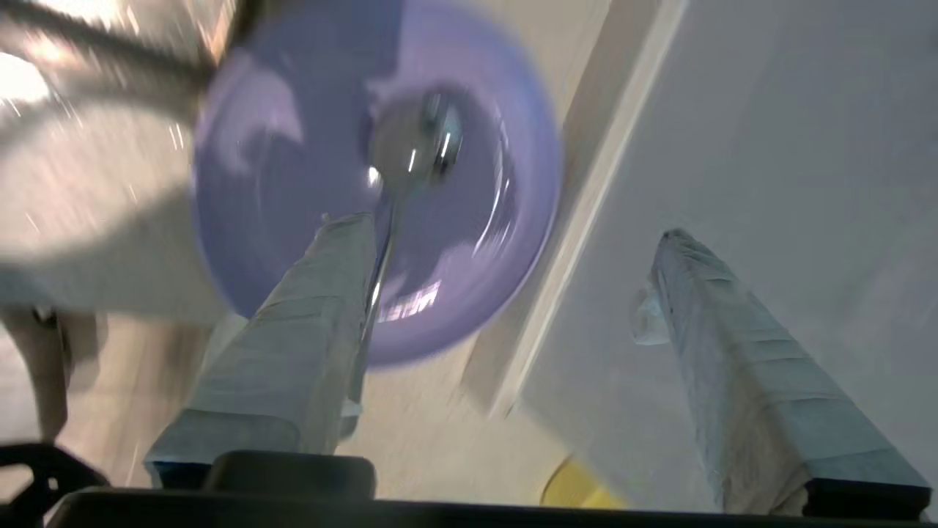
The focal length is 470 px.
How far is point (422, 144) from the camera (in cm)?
26.7
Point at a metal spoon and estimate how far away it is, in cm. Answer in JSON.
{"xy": [415, 147], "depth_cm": 26.5}
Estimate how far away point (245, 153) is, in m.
0.220
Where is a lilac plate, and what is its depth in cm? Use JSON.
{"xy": [292, 147], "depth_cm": 23.5}
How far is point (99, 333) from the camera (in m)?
0.230
